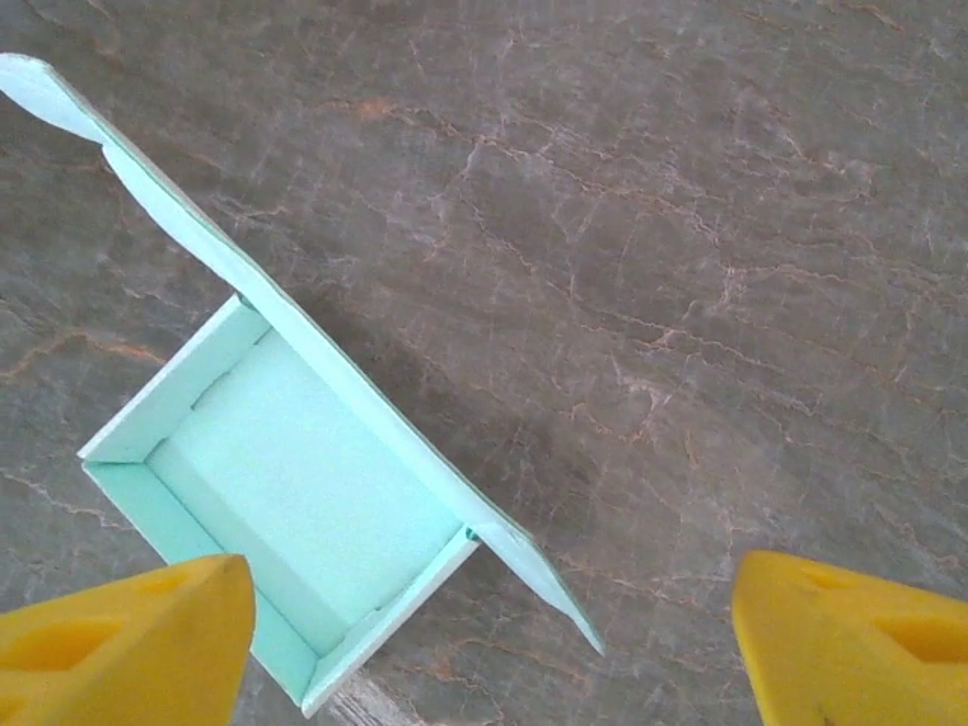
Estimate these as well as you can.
How far left or right should I steer the arm to line up with the shallow tray at pixel (295, 498)?
1) 9.6 centimeters to the right
2) 9.6 centimeters to the left
2

How far should the end effector advance along its axis to be level with the shallow tray at pixel (295, 498)?
1) 16.2 centimeters
2) 34.8 centimeters
1

